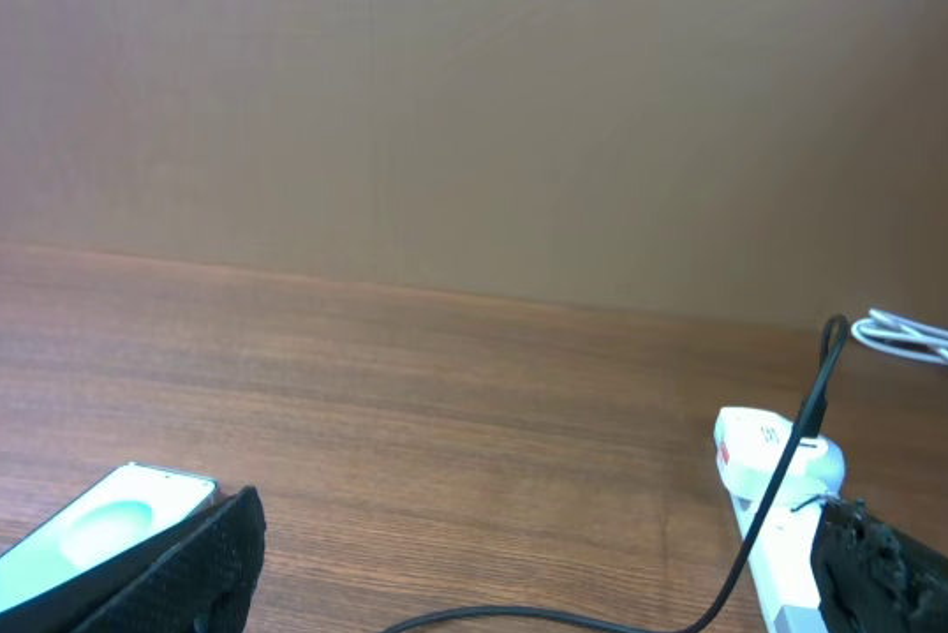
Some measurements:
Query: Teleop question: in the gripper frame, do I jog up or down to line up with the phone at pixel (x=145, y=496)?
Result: Down
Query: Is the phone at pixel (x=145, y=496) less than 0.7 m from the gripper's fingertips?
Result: Yes
